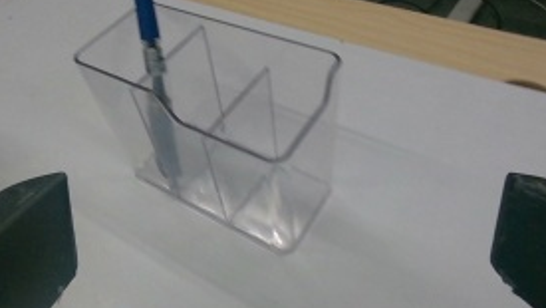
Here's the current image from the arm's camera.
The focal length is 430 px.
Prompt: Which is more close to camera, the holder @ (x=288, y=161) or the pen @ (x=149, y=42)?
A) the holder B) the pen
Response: A

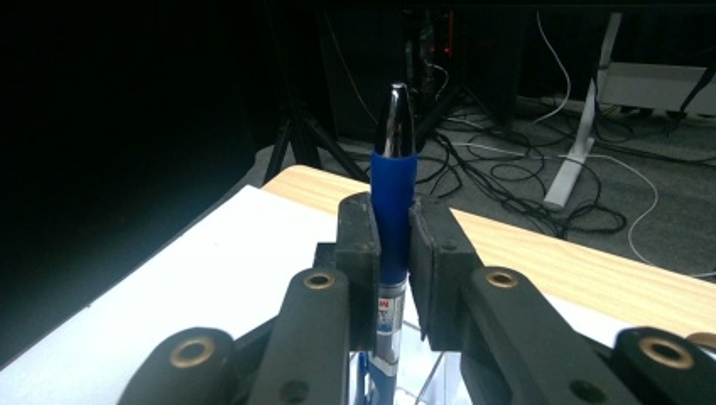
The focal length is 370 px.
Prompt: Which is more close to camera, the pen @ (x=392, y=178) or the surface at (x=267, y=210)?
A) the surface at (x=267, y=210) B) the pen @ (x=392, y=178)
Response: B

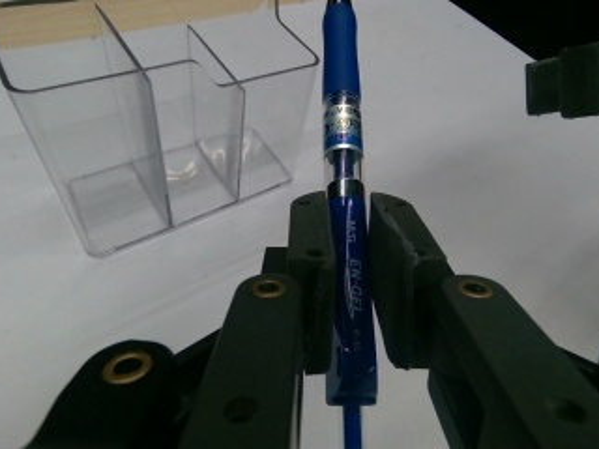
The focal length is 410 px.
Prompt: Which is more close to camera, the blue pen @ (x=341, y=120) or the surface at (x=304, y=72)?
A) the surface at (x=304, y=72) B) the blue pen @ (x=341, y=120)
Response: B

